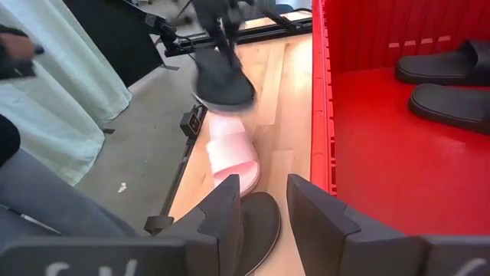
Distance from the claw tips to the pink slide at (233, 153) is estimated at 38 centimetres.
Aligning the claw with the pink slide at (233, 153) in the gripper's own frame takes 3 centimetres left and 14 centimetres down.
